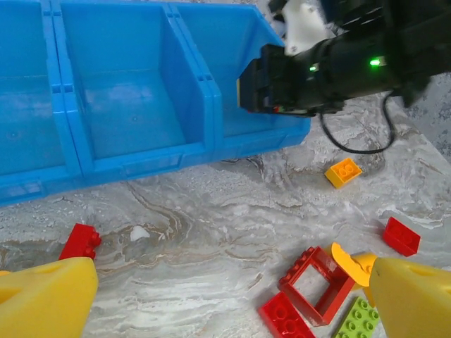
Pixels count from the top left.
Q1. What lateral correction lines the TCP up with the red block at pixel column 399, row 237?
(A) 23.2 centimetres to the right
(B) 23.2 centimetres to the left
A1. (A)

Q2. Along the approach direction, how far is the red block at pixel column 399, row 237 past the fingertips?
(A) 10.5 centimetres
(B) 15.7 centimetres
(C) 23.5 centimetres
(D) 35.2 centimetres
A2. (C)

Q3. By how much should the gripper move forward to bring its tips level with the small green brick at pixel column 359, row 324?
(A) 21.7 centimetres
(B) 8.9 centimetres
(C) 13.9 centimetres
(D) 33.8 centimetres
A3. (C)

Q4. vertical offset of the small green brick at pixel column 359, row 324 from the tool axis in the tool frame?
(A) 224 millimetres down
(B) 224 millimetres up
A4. (A)

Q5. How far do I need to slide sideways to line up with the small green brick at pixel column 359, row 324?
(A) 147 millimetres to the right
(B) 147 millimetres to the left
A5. (A)

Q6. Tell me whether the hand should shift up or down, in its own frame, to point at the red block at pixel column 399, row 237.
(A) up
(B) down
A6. (B)

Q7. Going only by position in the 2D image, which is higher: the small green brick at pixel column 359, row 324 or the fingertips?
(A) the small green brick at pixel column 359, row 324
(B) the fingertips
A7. (B)

